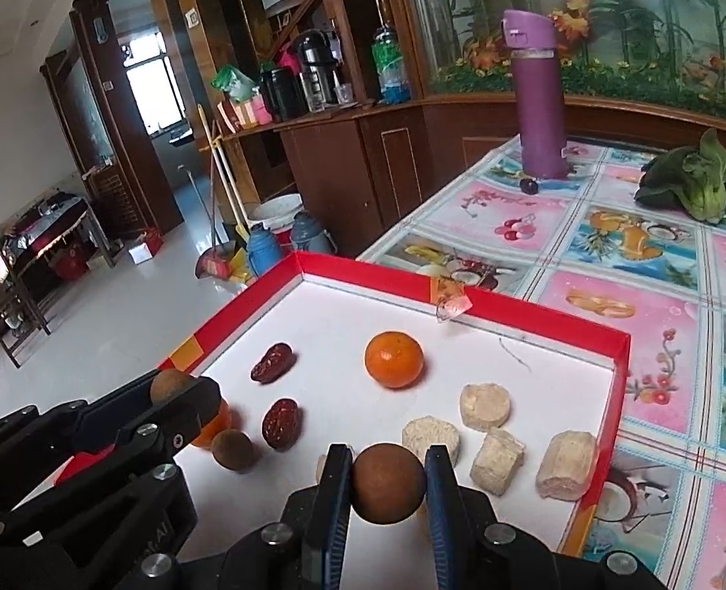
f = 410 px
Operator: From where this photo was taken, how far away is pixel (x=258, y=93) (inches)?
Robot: The camera is 63.1 in from pixel (x=258, y=93).
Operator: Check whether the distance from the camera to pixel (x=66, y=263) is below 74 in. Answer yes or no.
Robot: No.
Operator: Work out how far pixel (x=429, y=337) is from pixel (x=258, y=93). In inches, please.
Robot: They're about 67.3 in apart.
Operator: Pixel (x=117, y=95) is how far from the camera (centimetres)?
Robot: Close to 269.6 cm.
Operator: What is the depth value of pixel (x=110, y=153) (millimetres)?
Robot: Looks like 3202 mm.
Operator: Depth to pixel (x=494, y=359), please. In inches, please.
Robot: It's 9.3 in away.
